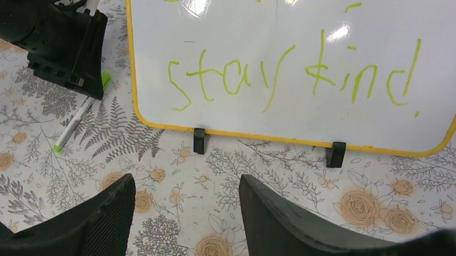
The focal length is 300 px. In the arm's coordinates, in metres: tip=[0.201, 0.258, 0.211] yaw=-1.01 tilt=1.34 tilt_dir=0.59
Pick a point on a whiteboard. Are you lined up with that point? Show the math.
Whiteboard: at (338, 29)
Going straight down, the gripper lands at: (215, 243)
Error right in the picture ≈ 0.133 m
Error up in the picture ≈ 0.173 m
Picture right, in the arm's axes = (cos(yaw), sin(yaw)) = (cos(-1.01), sin(-1.01)) = (0.532, -0.847)
Picture up, in the arm's axes = (-sin(yaw), cos(yaw)) = (0.847, 0.532)
Move = error right × picture right + error up × picture up = 0.133 × (0.532, -0.847) + 0.173 × (0.847, 0.532) = (0.217, -0.021) m
Target = tip + move = (0.201, 0.258) + (0.217, -0.021) = (0.418, 0.237) m
Length of the move = √(0.217² + (-0.021)²) = 0.218 m
Lined up (within 0.02 m)? 0.218 ≥ 0.02, so no
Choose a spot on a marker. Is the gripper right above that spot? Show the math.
Marker: at (61, 142)
Going straight down, the gripper lands at: (215, 243)
Error right in the picture ≈ -0.207 m
Error up in the picture ≈ 0.138 m
Picture right, in the arm's axes = (cos(yaw), sin(yaw)) = (cos(-1.01), sin(-1.01)) = (0.532, -0.847)
Picture up, in the arm's axes = (-sin(yaw), cos(yaw)) = (0.847, 0.532)
Move = error right × picture right + error up × picture up = -0.207 × (0.532, -0.847) + 0.138 × (0.847, 0.532) = (0.007, 0.249) m
Target = tip + move = (0.201, 0.258) + (0.007, 0.249) = (0.208, 0.507) m
Length of the move = √(0.007² + 0.249²) = 0.249 m
Lined up (within 0.02 m)? 0.249 ≥ 0.02, so no
